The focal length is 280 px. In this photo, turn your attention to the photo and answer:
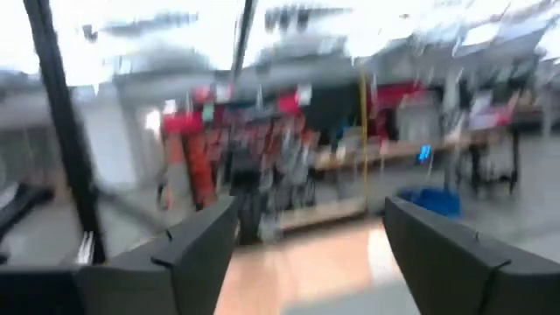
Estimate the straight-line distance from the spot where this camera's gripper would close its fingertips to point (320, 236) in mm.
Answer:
640

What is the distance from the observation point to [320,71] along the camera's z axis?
3.754 meters

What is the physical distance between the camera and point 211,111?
236.4 cm

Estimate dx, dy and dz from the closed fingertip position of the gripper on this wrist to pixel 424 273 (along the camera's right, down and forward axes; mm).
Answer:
(31, 14, -29)

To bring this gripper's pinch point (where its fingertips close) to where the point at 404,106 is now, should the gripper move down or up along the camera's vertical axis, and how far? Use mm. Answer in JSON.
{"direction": "up", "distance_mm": 450}

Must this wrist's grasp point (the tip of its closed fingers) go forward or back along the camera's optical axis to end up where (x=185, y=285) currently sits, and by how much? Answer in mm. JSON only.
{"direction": "back", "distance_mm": 44}

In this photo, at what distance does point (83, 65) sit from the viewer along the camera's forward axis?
3426mm

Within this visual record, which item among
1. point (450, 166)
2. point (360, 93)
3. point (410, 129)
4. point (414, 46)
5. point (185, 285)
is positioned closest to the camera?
point (185, 285)

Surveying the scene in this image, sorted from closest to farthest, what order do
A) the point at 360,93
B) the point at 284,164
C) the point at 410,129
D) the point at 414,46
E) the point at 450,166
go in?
1. the point at 284,164
2. the point at 410,129
3. the point at 450,166
4. the point at 360,93
5. the point at 414,46

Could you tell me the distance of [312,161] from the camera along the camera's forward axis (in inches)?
85.94

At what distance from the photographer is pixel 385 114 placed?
245.4cm

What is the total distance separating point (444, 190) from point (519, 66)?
2.503 meters

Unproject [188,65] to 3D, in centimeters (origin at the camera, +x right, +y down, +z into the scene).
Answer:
(-115.8, -118.4, 356.9)

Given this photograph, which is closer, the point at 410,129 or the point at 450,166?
the point at 410,129

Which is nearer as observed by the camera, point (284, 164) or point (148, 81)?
point (284, 164)

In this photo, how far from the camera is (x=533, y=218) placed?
7.227 feet

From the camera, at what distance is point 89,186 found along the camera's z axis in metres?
0.593

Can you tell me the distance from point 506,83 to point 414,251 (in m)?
4.793

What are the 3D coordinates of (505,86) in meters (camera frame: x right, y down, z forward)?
(2.984, -0.965, 3.721)

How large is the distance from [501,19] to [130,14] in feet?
14.916

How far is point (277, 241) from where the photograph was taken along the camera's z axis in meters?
0.693

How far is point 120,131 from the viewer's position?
12.840 ft

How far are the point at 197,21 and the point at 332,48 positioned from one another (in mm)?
1700

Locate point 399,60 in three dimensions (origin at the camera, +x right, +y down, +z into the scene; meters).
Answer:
(1.582, -1.302, 3.745)

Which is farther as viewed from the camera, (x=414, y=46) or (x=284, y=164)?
(x=414, y=46)

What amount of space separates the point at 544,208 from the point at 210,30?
378.9cm

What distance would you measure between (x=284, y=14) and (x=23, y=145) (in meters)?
3.581
